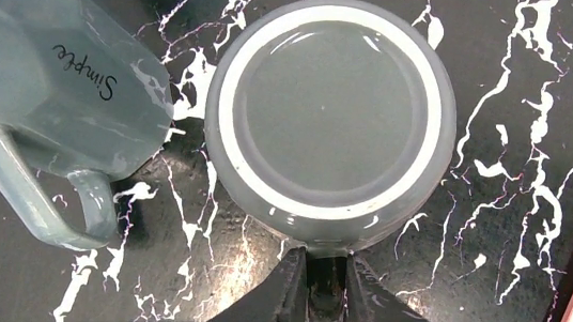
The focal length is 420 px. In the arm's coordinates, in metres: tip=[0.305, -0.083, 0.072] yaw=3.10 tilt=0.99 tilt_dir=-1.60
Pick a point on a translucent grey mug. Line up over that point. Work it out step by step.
Translucent grey mug: at (81, 100)
Where the gripper would land: (328, 264)
Error right in the picture ≈ -0.094 m
Error up in the picture ≈ 0.059 m
Picture right, in the arm's axes = (cos(yaw), sin(yaw)) = (cos(3.10), sin(3.10)) = (-0.999, 0.042)
Picture up, in the arm's axes = (-sin(yaw), cos(yaw)) = (-0.042, -0.999)
Move = error right × picture right + error up × picture up = -0.094 × (-0.999, 0.042) + 0.059 × (-0.042, -0.999) = (0.091, -0.063) m
Target = tip + move = (0.305, -0.083) + (0.091, -0.063) = (0.396, -0.146) m
Distance to move = √(0.091² + (-0.063)²) = 0.111 m
Lined up already (within 0.02 m)? 0.111 ≥ 0.02, so no
